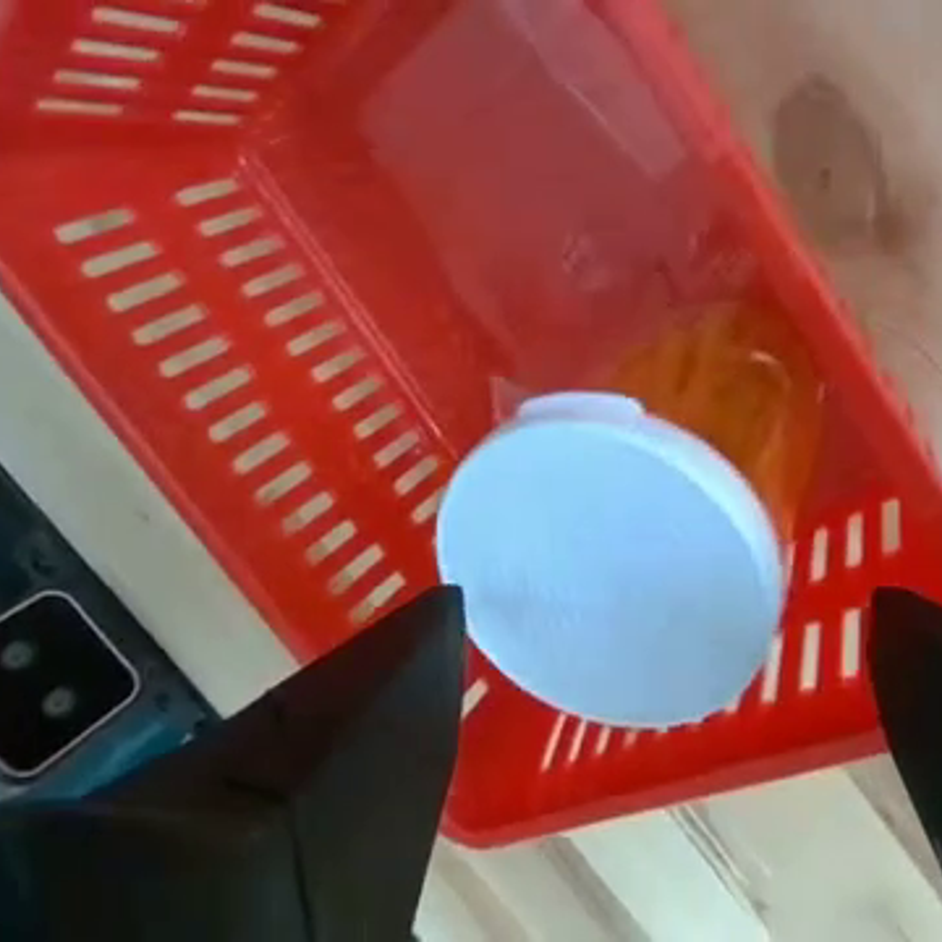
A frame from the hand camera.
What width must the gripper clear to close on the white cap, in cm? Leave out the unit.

4.4

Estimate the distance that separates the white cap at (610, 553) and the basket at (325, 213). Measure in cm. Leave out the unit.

11.1

